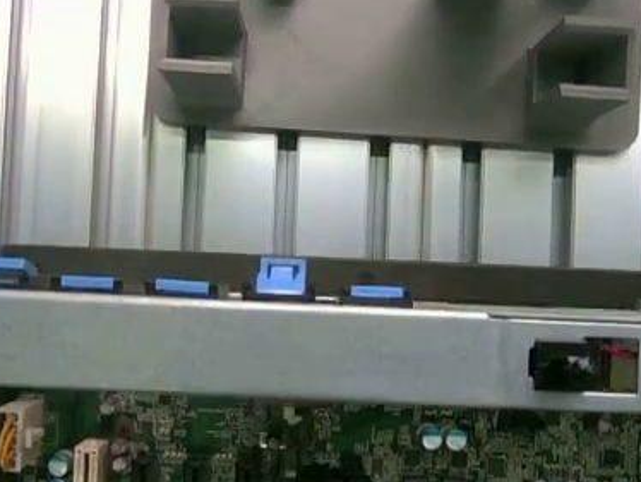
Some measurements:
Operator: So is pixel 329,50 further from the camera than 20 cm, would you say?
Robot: Yes.
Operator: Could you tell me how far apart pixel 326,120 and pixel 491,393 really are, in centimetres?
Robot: Approx. 18.9 cm.
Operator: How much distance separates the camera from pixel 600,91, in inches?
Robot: Approx. 10.0 in.
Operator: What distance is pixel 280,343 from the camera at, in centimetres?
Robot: Approx. 11.8 cm.
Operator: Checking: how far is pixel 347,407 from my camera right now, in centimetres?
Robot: Approx. 26.6 cm.
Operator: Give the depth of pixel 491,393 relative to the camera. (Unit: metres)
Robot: Approx. 0.119 m.
